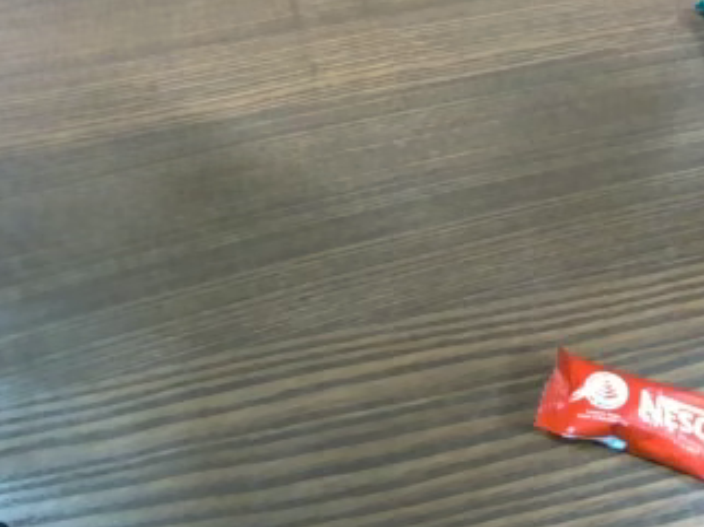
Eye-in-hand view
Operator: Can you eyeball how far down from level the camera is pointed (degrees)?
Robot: About 57 degrees.
